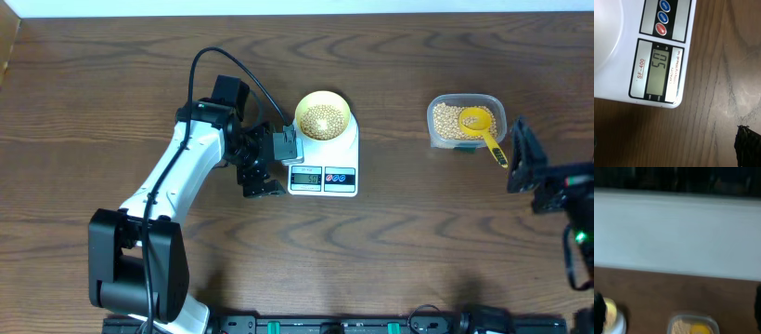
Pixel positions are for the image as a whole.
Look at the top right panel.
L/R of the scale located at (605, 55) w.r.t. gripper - left
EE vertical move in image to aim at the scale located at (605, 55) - up
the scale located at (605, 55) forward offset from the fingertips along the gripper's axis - 78 mm
